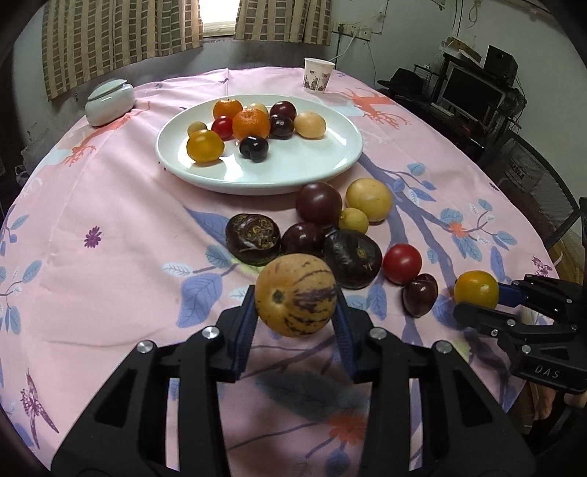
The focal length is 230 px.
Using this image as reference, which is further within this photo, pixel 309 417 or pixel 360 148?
pixel 360 148

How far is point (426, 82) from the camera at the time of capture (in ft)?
3.373

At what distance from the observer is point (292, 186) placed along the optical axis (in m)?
0.183

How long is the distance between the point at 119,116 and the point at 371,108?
0.569 meters

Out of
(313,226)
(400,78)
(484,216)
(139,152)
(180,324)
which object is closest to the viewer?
(180,324)

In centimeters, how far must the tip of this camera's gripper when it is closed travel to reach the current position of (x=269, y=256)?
3.8

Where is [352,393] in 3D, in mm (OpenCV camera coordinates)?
(36, 98, 108)

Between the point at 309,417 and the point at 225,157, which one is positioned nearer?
the point at 309,417

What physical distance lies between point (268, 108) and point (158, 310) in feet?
1.071

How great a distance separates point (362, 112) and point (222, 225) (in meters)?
0.364

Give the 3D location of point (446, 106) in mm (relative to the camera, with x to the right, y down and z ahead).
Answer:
(1046, -864, 1092)

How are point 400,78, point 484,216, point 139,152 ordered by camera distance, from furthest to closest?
1. point 400,78
2. point 139,152
3. point 484,216

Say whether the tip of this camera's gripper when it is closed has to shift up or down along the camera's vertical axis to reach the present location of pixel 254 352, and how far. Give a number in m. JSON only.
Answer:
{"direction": "down", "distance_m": 0.038}

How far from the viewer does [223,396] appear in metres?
0.103

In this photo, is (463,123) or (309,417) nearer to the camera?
(309,417)

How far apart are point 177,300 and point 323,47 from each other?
4.350 ft

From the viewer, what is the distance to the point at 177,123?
0.254 m

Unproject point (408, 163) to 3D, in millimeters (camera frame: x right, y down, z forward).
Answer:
(164, -100, 283)

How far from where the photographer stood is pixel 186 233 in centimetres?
17.4

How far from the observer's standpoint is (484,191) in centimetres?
27.1

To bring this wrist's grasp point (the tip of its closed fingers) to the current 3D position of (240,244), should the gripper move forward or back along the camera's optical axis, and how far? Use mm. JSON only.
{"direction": "forward", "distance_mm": 25}

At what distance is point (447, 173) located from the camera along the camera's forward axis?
0.913ft

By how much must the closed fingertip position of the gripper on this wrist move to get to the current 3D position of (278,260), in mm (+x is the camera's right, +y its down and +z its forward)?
(-7, -22, -23)

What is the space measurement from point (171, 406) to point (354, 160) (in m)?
0.253

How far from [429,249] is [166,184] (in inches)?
10.93

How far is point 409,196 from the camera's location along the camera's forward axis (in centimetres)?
24.0

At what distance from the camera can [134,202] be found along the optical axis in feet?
0.633
